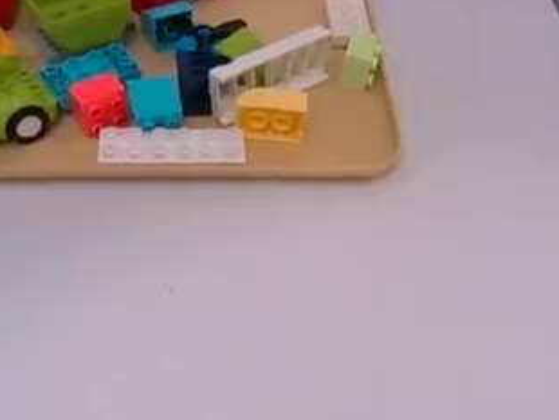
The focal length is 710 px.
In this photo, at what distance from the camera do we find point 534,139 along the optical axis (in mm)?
529

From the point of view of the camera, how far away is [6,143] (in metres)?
0.482

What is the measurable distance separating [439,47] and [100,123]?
0.285 metres

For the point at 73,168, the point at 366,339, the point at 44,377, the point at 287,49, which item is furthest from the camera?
the point at 287,49

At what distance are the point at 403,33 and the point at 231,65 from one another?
181 mm

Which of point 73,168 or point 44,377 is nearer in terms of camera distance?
point 44,377

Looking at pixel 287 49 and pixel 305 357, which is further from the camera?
pixel 287 49

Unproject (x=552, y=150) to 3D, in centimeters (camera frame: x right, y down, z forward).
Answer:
(20.5, -4.4, 52.3)

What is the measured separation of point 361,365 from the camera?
15.71 inches

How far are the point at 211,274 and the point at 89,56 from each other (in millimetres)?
189

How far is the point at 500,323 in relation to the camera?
42.2 cm

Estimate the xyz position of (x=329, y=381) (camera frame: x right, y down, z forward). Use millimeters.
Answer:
(28, 96, 391)

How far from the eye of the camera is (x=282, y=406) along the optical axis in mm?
380

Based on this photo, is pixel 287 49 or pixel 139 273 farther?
pixel 287 49

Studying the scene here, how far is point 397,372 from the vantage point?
0.397 meters

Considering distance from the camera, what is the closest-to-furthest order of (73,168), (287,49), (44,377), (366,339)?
(44,377)
(366,339)
(73,168)
(287,49)

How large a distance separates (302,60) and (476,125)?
0.140m

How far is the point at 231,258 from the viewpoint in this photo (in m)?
0.440

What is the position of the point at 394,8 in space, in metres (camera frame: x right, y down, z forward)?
(0.100, -0.174, 0.622)

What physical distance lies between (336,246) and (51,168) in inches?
7.43

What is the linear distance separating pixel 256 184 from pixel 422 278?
127 mm

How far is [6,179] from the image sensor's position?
46.8cm

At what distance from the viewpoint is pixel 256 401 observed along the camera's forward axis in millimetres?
381
